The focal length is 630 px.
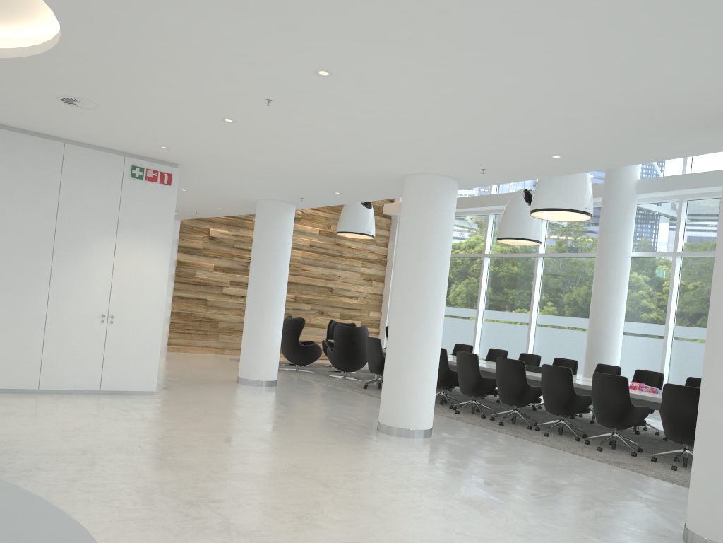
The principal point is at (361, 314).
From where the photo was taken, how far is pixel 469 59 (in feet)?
13.3

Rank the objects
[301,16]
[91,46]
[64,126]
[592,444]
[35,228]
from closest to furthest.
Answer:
1. [301,16]
2. [91,46]
3. [64,126]
4. [35,228]
5. [592,444]

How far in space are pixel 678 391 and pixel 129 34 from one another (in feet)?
21.3

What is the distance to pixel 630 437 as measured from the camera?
9140 millimetres

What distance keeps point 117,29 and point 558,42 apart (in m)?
2.85

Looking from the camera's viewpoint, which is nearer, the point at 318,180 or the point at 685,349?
the point at 318,180

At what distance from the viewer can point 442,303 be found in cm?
746

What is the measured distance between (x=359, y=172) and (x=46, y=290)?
4.05 m

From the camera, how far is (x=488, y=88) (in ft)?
14.8

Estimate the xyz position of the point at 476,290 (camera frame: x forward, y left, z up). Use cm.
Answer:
(1599, -295, 61)

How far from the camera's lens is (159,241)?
828cm

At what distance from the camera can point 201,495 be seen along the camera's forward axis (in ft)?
14.4

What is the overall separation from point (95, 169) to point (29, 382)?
2.72 meters

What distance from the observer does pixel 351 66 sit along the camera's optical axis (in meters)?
4.39

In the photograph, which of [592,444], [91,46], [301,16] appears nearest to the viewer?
[301,16]

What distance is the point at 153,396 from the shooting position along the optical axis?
829 cm

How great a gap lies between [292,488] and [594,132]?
3.80 m

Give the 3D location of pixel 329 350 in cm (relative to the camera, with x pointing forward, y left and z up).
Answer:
(1282, 66, -72)

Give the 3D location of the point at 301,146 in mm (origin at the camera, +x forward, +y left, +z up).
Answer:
(6736, 642, 1807)

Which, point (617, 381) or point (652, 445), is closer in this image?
point (617, 381)

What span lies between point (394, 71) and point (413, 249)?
124 inches

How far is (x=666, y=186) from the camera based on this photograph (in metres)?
11.8
